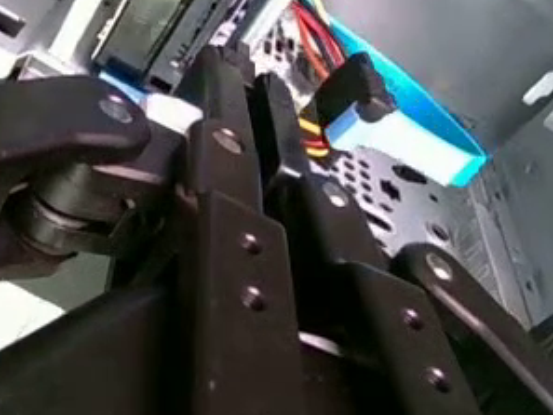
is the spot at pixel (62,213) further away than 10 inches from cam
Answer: no
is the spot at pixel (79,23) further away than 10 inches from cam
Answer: no
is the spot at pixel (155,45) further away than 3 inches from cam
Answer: yes
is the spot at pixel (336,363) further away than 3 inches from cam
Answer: yes
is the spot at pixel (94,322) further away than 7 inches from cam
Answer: no
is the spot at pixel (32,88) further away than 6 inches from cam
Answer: no
